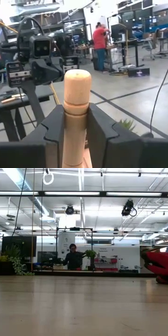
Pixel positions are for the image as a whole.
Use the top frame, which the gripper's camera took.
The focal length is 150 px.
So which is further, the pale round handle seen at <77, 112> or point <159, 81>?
Point <159, 81>
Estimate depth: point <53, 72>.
0.30 m
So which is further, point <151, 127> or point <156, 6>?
Point <156, 6>
